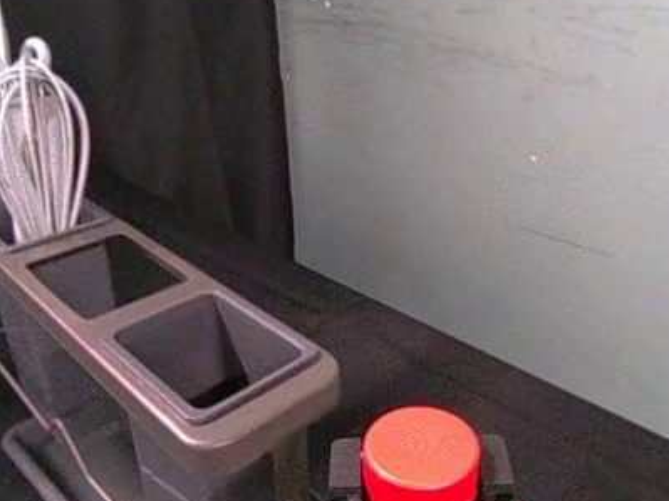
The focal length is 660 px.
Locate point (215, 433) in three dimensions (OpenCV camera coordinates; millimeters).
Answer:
(-35, 54, 202)

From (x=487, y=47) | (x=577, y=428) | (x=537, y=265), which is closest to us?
(x=577, y=428)

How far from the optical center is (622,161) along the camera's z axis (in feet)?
2.180

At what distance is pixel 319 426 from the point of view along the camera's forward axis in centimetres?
43.6

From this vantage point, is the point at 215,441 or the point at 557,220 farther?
the point at 557,220

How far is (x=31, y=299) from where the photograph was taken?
0.272 m

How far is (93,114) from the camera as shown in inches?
36.13

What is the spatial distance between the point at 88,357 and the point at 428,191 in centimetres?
66.5

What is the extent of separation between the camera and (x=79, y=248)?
309 millimetres

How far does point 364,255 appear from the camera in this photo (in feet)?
3.273

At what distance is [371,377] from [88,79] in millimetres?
638

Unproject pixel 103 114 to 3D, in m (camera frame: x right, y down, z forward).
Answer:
(-0.319, -0.188, 0.922)

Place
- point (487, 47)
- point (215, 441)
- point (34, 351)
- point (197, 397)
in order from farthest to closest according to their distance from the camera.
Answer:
point (487, 47), point (34, 351), point (197, 397), point (215, 441)

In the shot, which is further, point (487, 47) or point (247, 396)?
point (487, 47)

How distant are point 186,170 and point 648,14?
0.669 meters

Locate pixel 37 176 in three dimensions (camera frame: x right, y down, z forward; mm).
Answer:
(-139, -35, 315)

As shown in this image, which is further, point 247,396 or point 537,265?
point 537,265

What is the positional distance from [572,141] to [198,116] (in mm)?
542

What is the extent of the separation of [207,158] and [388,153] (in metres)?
0.291

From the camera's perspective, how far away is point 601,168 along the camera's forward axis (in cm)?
68.3

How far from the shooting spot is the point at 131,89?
36.38 inches

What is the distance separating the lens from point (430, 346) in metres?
0.492

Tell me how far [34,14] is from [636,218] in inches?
29.66
